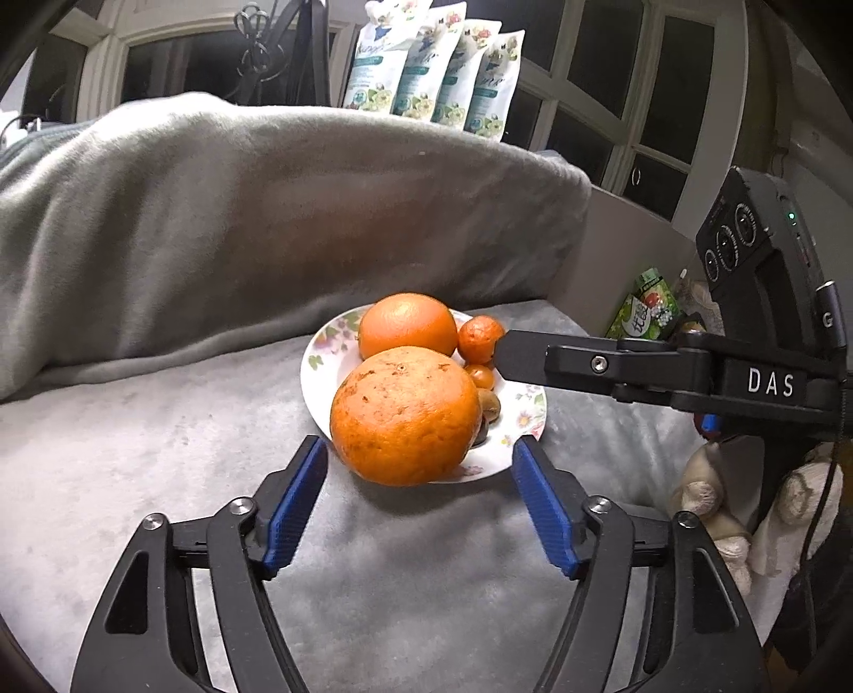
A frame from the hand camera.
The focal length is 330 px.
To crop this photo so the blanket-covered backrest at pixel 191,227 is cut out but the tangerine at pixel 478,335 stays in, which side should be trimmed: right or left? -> left
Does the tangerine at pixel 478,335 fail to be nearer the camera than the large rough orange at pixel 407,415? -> yes
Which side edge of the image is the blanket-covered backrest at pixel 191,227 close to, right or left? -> left
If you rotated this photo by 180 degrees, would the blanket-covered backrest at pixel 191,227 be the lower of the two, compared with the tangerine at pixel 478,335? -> yes
